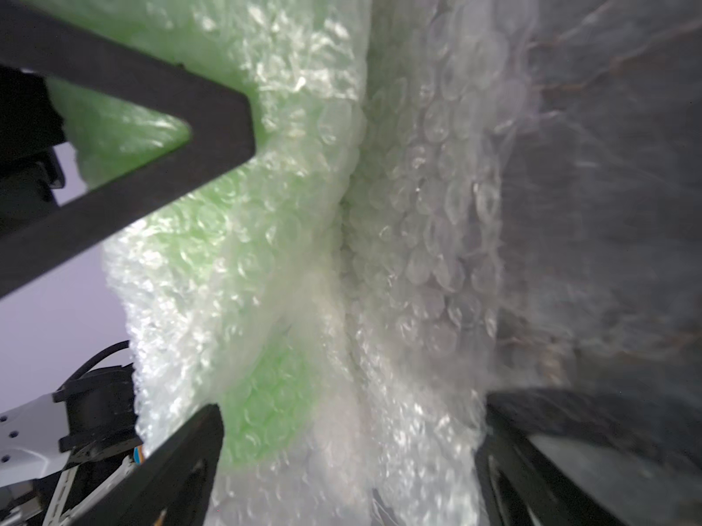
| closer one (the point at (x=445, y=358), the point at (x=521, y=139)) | the point at (x=521, y=139) |
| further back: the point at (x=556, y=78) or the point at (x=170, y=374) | the point at (x=170, y=374) |
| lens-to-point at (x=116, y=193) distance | 69 mm |
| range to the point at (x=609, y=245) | 67 mm |
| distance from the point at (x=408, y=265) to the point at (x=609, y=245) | 55 mm |
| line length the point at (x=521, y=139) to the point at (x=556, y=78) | 13 mm |
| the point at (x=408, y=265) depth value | 108 mm |
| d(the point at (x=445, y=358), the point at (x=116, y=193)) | 107 mm |
